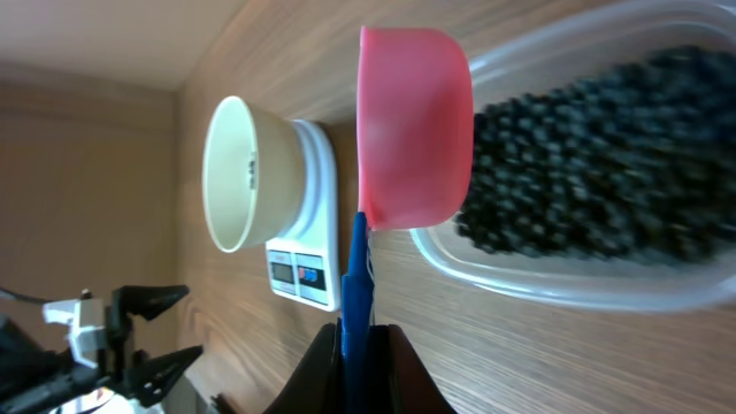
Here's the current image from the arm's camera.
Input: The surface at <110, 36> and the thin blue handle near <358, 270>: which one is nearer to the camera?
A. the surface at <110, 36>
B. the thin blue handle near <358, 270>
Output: B
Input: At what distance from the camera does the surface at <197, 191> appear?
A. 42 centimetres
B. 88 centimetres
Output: B
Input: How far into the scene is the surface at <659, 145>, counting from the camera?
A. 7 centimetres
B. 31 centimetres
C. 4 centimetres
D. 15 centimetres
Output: D
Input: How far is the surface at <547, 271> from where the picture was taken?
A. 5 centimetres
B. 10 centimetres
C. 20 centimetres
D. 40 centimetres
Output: C
